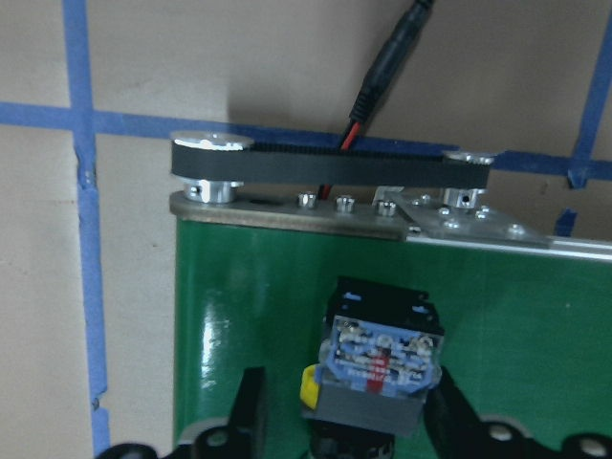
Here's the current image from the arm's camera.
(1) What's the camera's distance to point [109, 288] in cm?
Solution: 22.9
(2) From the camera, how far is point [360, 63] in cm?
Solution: 20.0
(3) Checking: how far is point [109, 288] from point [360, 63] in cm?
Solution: 16.7
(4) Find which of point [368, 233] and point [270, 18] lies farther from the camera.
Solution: point [270, 18]
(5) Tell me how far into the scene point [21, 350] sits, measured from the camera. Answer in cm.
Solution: 23.8
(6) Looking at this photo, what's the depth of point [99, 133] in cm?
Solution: 20.5
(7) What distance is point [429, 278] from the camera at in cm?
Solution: 15.9
